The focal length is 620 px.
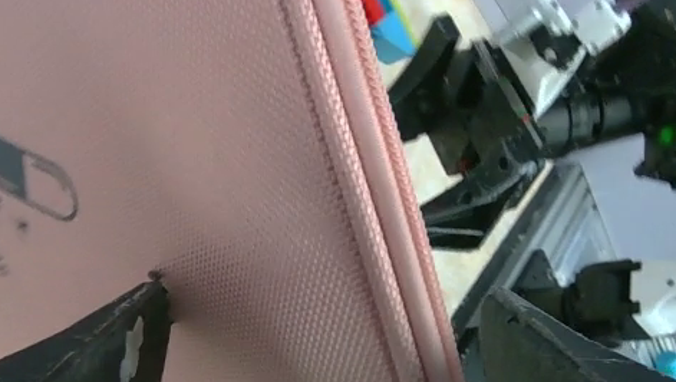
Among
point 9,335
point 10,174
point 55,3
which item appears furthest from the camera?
point 9,335

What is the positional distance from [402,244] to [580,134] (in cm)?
31.0

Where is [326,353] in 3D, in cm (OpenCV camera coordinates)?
(-0.2, 3.1, 11.8)

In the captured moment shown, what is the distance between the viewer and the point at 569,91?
375 millimetres

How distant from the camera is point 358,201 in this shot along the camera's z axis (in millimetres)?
104

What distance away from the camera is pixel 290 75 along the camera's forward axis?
104 millimetres

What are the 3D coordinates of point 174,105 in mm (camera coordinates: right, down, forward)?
(-32, -17, 122)

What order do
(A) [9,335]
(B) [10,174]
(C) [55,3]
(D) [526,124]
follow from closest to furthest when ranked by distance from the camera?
(C) [55,3] < (B) [10,174] < (A) [9,335] < (D) [526,124]

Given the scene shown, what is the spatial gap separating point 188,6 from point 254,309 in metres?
0.06

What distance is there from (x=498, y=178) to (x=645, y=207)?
703 millimetres

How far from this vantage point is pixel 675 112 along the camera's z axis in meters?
0.38

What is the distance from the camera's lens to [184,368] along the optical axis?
146mm

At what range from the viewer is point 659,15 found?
0.33 meters

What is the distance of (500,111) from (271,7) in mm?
268

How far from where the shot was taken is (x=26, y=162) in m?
0.16

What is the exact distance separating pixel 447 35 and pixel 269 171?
0.933 ft

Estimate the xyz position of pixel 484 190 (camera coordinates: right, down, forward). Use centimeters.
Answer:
(8.2, 0.0, 35.3)

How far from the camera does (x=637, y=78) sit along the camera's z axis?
0.37m

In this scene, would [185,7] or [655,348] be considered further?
[655,348]

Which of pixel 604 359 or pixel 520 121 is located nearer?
pixel 604 359

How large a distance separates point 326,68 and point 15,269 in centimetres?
14.0

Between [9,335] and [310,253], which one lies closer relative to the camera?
[310,253]

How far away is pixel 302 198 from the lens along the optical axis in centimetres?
11.1
